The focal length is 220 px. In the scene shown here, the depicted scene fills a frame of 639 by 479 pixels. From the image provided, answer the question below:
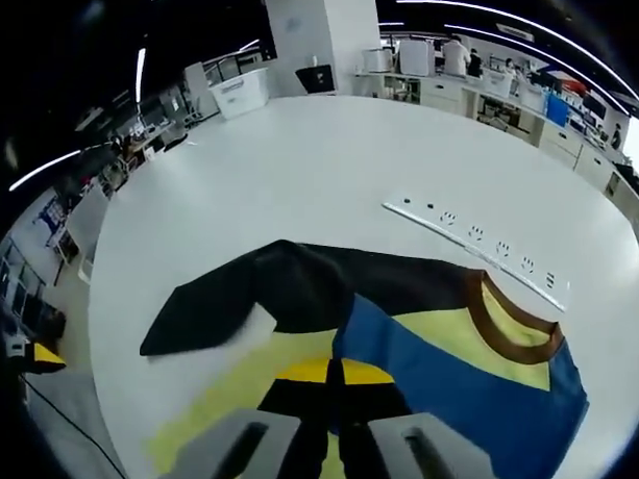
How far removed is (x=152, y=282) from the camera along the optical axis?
0.895ft

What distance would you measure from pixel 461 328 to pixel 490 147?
48.4 centimetres

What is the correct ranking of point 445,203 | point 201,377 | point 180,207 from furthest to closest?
1. point 180,207
2. point 445,203
3. point 201,377

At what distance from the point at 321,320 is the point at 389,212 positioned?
16.6cm

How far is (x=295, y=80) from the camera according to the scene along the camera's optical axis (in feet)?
7.347

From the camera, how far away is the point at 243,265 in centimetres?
25.1

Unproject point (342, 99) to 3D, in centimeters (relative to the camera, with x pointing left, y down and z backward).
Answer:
(-8.7, -59.8, -79.0)

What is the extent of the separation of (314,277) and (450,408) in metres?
0.175

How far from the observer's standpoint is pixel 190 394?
0.508 ft

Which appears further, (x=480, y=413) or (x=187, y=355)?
(x=187, y=355)

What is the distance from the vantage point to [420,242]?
0.235 metres

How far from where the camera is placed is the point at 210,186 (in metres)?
0.435

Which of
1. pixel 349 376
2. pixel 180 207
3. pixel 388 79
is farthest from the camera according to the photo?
pixel 388 79

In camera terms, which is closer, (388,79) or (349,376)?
(349,376)

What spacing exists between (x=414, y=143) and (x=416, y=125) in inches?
5.26

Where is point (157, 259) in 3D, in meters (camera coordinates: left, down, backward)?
(0.284, 0.029, -0.307)

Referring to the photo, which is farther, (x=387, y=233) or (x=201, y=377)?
(x=387, y=233)

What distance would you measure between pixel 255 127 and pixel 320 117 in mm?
239

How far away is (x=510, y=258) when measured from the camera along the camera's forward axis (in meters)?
0.191

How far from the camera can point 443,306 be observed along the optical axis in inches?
6.85

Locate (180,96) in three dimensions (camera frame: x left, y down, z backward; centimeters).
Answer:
(395.7, -412.9, -428.8)

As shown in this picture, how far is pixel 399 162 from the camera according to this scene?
0.361 meters

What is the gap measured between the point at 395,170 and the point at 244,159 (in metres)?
0.354
